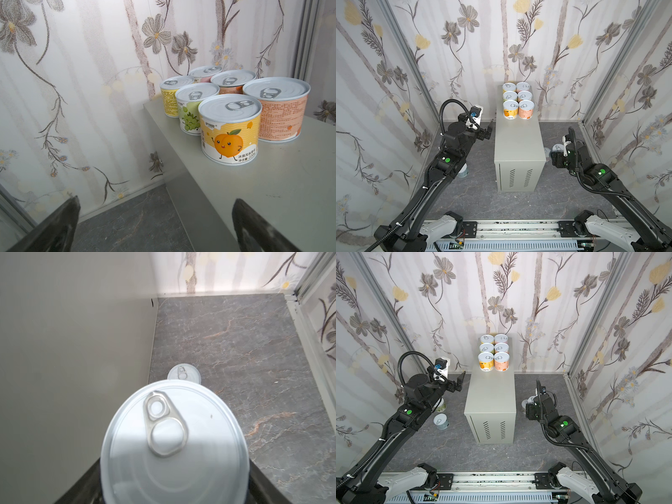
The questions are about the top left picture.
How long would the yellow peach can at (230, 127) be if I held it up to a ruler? Around 0.095 m
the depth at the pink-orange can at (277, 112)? Around 0.196 m
